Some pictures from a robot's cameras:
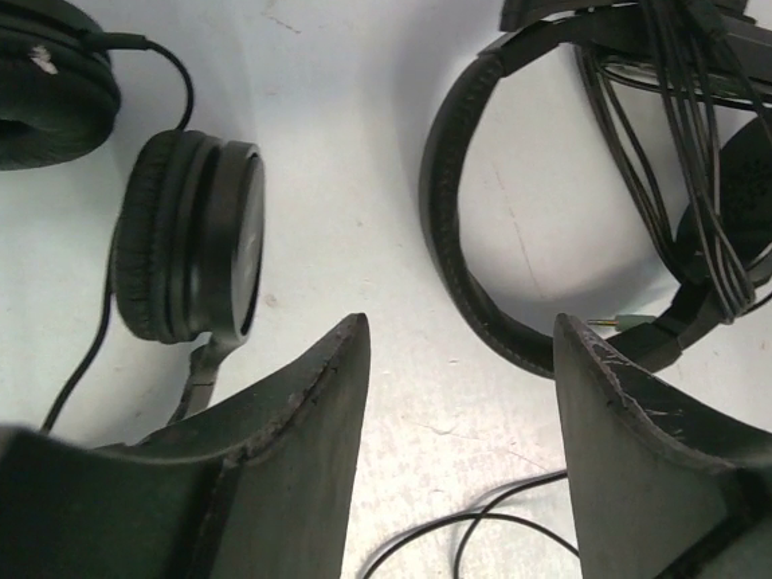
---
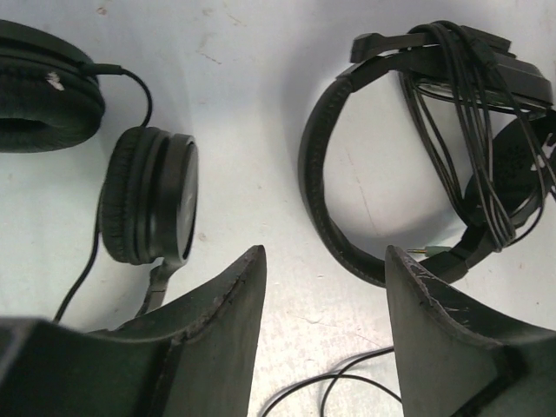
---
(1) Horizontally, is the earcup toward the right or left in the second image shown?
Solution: left
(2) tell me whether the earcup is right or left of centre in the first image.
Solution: left
